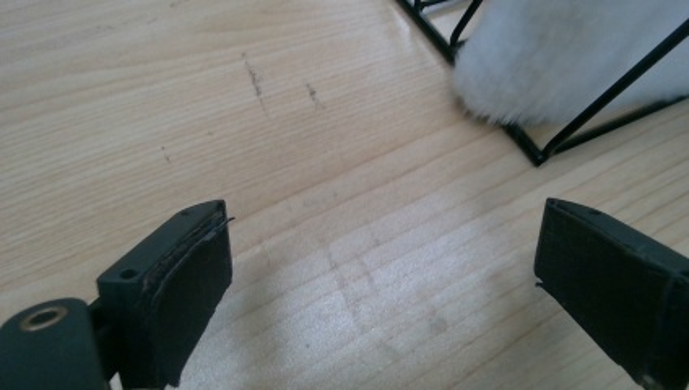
Input: What distance is the surface at <481, 366> from the camera at?
Output: 101 millimeters.
Input: What distance is the surface at <30, 70> from the camera at?
Output: 167 millimeters.
Input: What distance is the surface at <559, 280> from the camera at?
Output: 85 millimeters.
Input: What distance is the surface at <187, 25> from the camera at?
Output: 177 millimeters.
